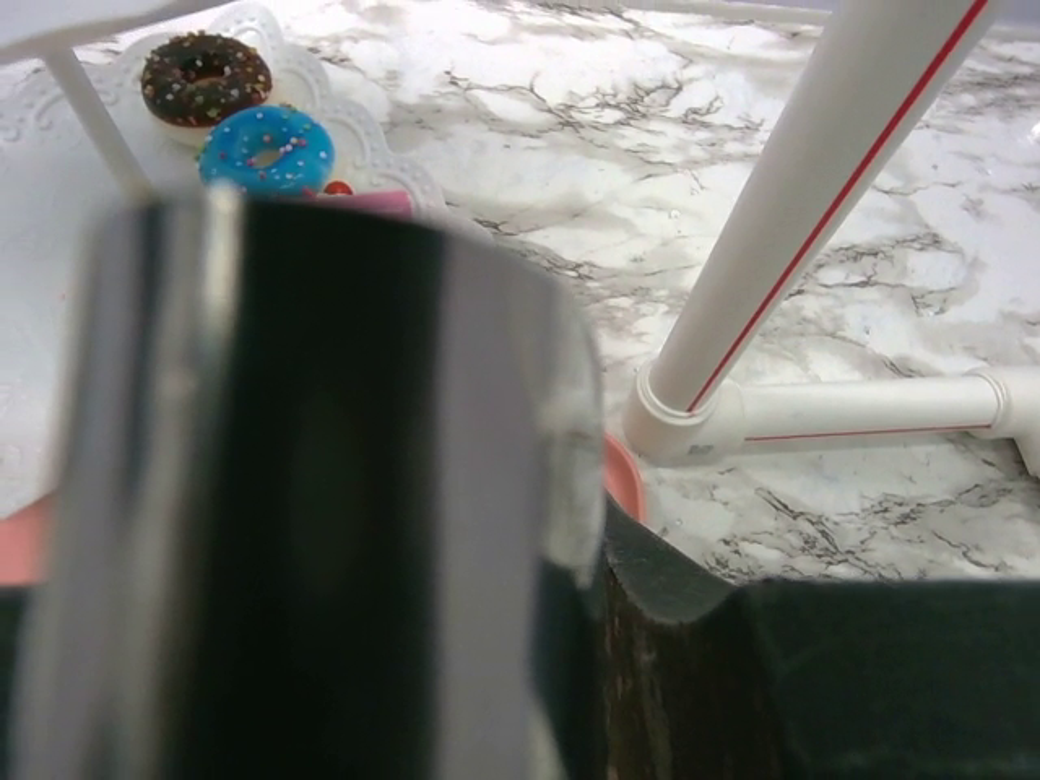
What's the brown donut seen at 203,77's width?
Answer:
6.2 centimetres
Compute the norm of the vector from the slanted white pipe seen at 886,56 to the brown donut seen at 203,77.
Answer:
30.9 centimetres
